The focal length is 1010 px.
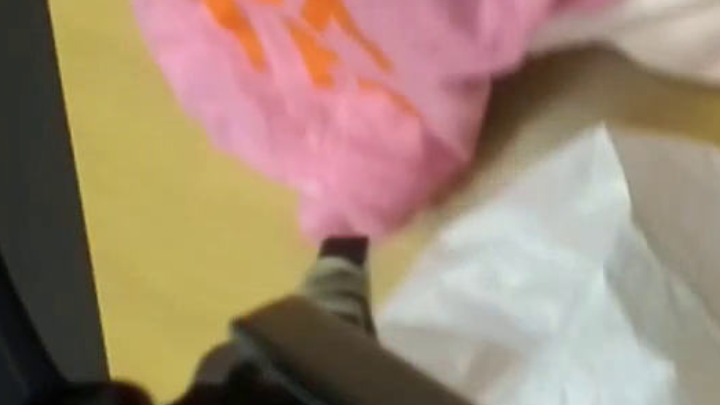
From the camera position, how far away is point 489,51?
0.899 ft

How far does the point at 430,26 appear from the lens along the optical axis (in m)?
0.273

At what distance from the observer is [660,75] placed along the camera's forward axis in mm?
334

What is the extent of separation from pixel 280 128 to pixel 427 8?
123 millimetres

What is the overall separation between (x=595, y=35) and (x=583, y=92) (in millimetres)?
66

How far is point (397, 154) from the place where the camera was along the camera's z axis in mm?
358

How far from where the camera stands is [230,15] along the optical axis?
1.129ft

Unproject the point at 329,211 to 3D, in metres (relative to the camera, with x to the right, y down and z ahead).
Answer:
(-0.011, 0.003, 0.400)

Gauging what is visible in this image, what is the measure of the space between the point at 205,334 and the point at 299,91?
0.777 ft

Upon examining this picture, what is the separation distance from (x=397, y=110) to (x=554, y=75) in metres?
0.065

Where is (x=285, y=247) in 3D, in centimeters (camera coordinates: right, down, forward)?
(-3.5, 2.1, 49.5)

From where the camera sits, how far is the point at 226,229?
0.521 metres

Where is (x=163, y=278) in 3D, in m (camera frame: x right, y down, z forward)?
(-0.107, 0.041, 0.572)

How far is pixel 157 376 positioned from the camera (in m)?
0.608

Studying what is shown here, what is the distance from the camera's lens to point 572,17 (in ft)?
0.924

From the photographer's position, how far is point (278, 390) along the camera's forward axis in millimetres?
111
